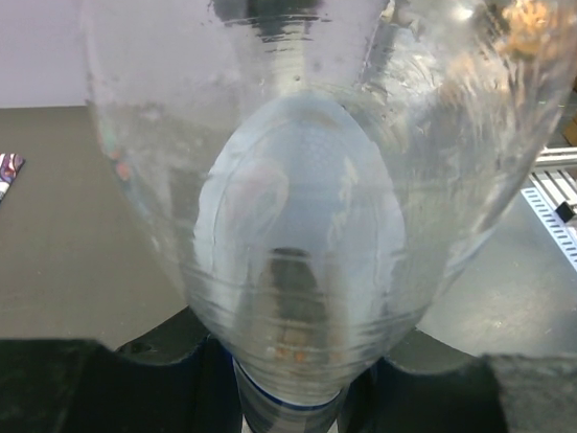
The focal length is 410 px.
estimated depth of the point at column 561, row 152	753 millimetres
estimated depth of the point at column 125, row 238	576 millimetres
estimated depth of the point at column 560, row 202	715 millimetres
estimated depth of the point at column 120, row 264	551 millimetres
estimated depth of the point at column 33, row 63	699 millimetres
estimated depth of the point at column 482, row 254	626 millimetres
